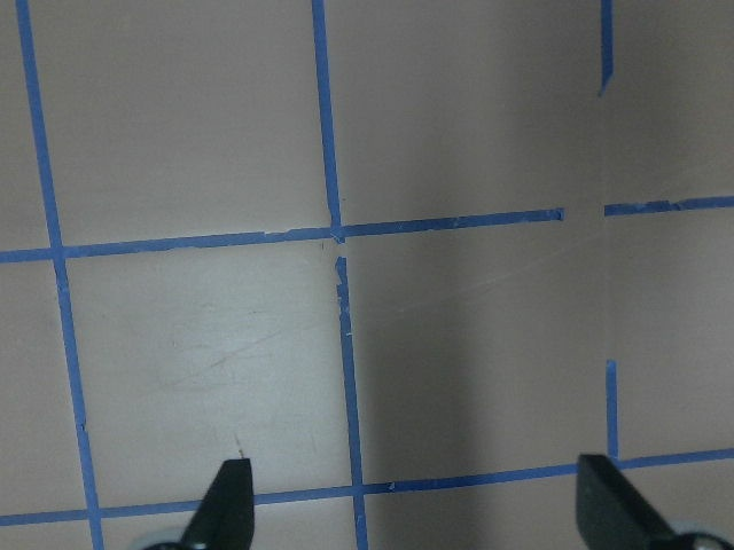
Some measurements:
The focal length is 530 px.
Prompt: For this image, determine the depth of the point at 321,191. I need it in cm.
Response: That's 45.6 centimetres.

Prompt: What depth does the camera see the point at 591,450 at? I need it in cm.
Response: Estimated at 49.5 centimetres.

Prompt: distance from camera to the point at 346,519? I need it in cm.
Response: It's 49.3 centimetres away.

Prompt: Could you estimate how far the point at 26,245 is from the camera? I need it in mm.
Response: The camera is 451 millimetres from the point at 26,245.

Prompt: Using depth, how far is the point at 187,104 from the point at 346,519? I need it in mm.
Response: 394 millimetres or so.

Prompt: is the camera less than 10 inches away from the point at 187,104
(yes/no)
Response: no

